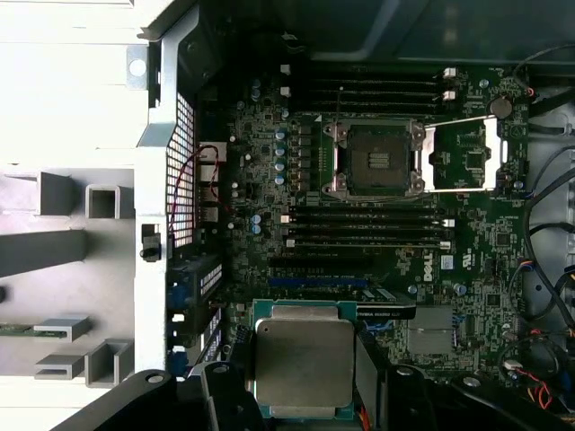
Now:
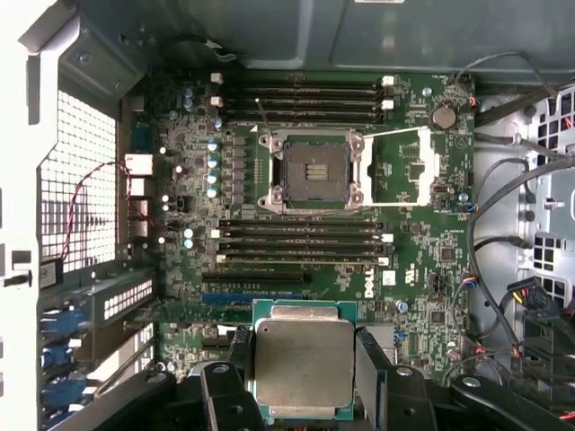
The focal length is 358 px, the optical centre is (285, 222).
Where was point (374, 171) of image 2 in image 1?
[433, 160]
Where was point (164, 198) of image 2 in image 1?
[234, 185]
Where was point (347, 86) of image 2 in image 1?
[408, 78]
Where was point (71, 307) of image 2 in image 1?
[175, 283]
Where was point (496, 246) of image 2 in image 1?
[546, 232]
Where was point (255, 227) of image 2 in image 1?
[319, 213]
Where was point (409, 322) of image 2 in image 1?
[466, 305]
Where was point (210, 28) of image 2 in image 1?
[288, 20]
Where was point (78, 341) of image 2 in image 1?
[181, 316]
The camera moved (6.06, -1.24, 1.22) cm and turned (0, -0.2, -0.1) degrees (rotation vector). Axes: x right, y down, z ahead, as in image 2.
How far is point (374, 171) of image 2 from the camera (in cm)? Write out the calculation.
Same point in image 1: (433, 160)
Lens distortion: small
Corrected for the turn = (433, 160) rotated by (0, 0.2, 0.1) degrees = (435, 160)
Shift in x = 435 − 374 = 61 px
Pixels from centre = 435 − 285 = 150 px
Depth = (focal length × move right − pixels from centre × move ahead) ÷ shift = (358 × 6.06 − 150 × 1.22) ÷ 61 = (2169.48 − 183) ÷ 61 = 1986.48 ÷ 61 = 32.6 cm
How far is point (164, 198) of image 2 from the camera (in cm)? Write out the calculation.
Same point in image 1: (234, 185)
Lens distortion: small
Corrected for the turn = (234, 185) rotated by (0, 0.2, 0.1) degrees = (235, 185)
Shift in x = 235 − 164 = 71 px
Pixels from centre = 235 − 285 = -50 px
Depth = (focal length × move right − pixels from centre × move ahead) ÷ shift = (358 × 6.06 − (-50) × 1.22) ÷ 71 = (2169.48 − (-61)) ÷ 71 = 2230.48 ÷ 71 = 31.4 cm
